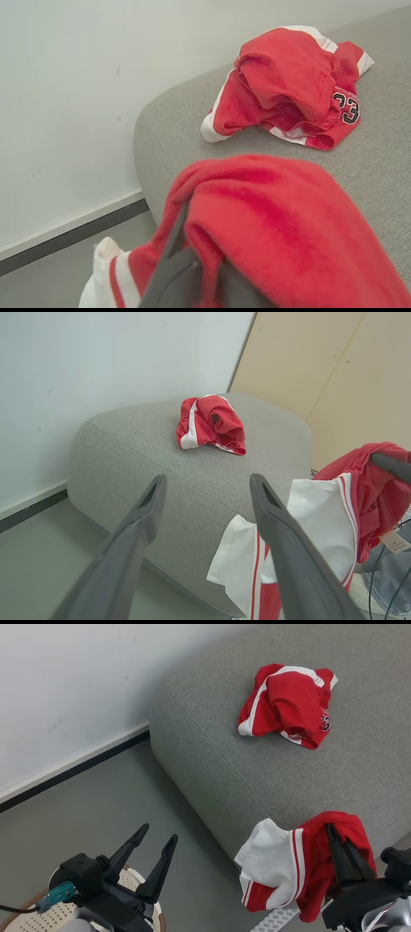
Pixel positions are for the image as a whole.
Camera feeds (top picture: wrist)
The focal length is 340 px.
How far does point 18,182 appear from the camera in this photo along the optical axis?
2.349 feet

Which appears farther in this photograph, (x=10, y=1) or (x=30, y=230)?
(x=30, y=230)

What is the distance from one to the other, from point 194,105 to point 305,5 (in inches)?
17.62

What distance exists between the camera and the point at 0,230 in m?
0.745

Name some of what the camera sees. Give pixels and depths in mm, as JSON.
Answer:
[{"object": "red garment", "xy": [290, 89], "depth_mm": 321}]

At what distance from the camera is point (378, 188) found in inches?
11.54

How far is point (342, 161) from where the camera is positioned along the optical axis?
328 millimetres

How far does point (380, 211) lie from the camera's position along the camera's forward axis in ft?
0.907

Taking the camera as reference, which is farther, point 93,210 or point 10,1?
point 93,210

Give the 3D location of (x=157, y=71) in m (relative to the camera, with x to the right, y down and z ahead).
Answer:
(-0.097, -0.168, 0.726)

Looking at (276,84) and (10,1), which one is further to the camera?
(10,1)

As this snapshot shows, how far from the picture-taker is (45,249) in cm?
79.0

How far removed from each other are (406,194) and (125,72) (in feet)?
1.870

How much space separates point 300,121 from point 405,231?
0.486 feet

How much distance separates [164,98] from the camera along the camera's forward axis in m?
0.563

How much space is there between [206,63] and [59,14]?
29.0cm

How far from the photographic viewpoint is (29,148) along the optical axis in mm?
694

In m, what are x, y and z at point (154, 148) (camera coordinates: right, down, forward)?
(-0.076, -0.007, 0.513)
